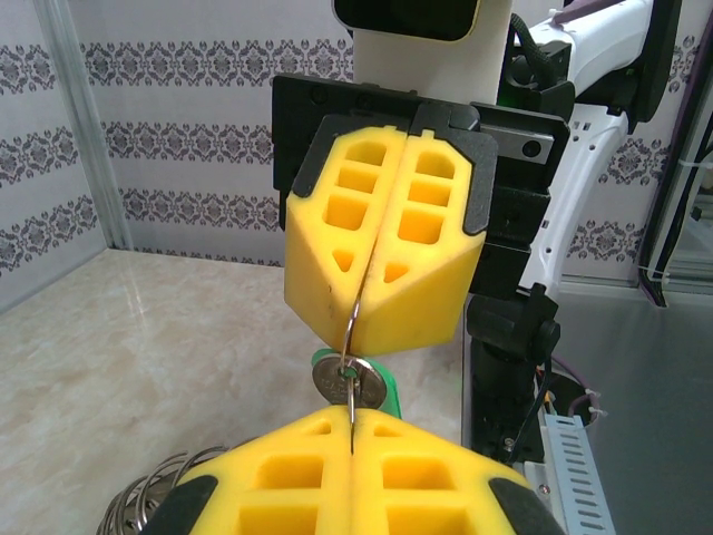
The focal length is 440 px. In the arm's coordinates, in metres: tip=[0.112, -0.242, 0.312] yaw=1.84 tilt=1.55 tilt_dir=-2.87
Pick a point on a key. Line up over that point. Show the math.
Key: at (330, 381)
Going straight down, the gripper lands: below the picture
Gap right in the picture ≈ -0.006 m
Gap up in the picture ≈ 0.015 m
Picture right, in the arm's axes = (cos(yaw), sin(yaw)) = (cos(1.84), sin(1.84)) = (-0.266, 0.964)
Picture up, in the arm's axes = (-sin(yaw), cos(yaw)) = (-0.964, -0.266)
Move = gap right × picture right + gap up × picture up = -0.006 × (-0.266, 0.964) + 0.015 × (-0.964, -0.266) = (-0.013, -0.010) m
New position = tip + move = (0.112, -0.242) + (-0.013, -0.010) = (0.099, -0.252) m
Length of the move = √((-0.013)² + (-0.010)²) = 0.016 m
Already lined up (within 0.02 m)? 0.016 < 0.02, so yes
